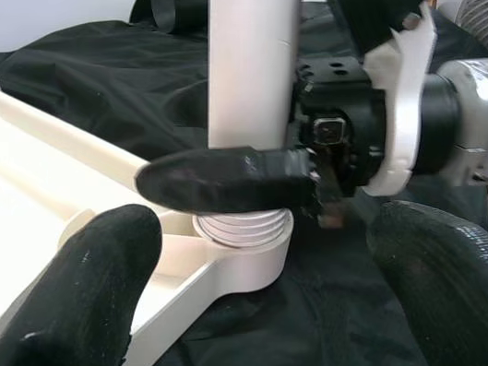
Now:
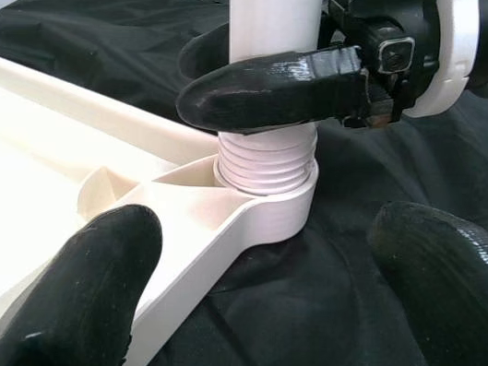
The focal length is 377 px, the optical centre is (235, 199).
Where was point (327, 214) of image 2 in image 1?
[308, 266]
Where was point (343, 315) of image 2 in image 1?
out of view
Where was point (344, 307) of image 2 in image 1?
[314, 362]
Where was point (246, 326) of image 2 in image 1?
out of view
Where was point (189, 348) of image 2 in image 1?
out of view
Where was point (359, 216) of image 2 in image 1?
[338, 269]
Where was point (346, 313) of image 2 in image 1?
out of view
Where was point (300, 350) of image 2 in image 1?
out of view
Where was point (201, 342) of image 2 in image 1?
out of view
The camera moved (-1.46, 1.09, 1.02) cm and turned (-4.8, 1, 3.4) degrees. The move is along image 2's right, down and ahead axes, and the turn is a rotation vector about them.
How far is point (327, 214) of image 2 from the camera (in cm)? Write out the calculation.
In image 1: (308, 266)
Lens distortion: small
With the camera's turn undone = (308, 266) rotated by (4.8, -1, -3.4) degrees = (303, 230)
Disparity in x = 303 − 327 = -24 px
Pixels from centre = 303 − 235 = 68 px
Depth = (focal length × move right − pixels from centre × move ahead) ÷ disparity = (377 × (-1.46) − 68 × 1.02) ÷ (-24) = (-550.42 − 69.36) ÷ (-24) = -619.78 ÷ (-24) = 25.8 cm
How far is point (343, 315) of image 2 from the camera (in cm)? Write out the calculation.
In image 1: out of view, so can't triangulate
Depth ≈ 19.7 cm
